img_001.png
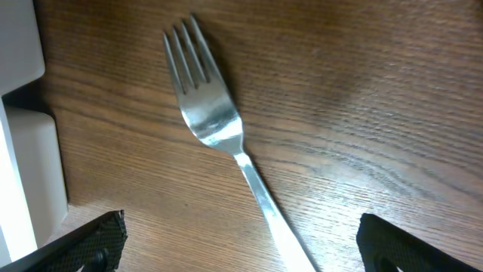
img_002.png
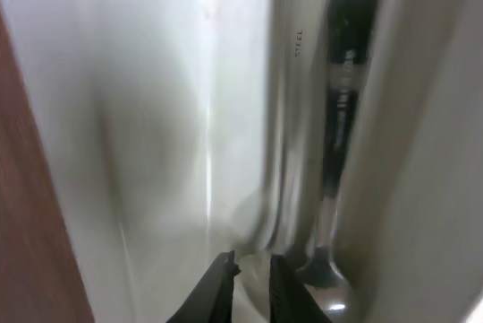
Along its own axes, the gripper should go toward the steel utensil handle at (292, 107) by 0.015 m to the right and 0.045 m up.
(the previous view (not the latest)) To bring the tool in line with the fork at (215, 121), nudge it left.
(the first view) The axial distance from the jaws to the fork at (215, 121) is 0.045 m.
